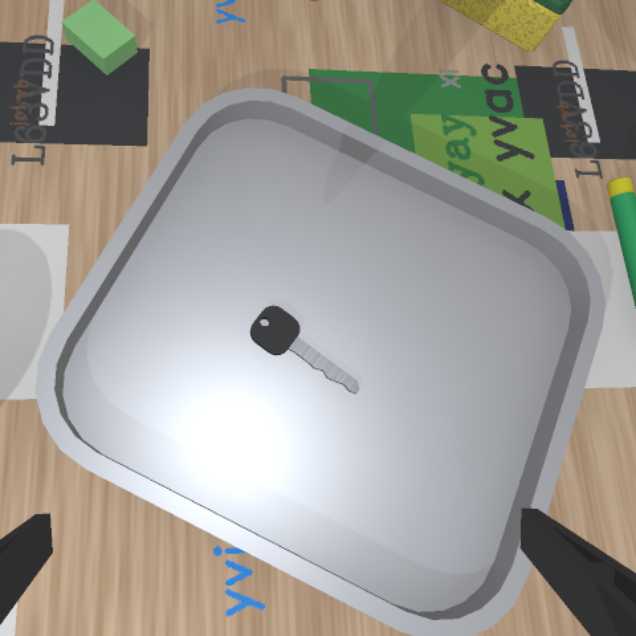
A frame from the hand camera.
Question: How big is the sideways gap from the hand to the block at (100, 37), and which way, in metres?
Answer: left: 0.085 metres

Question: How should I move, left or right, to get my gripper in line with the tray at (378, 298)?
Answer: right

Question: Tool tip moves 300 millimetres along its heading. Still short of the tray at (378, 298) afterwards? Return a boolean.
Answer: false

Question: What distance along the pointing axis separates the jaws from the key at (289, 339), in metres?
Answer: 0.124 metres

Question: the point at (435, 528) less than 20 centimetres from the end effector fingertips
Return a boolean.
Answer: true

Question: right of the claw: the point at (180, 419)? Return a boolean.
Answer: false

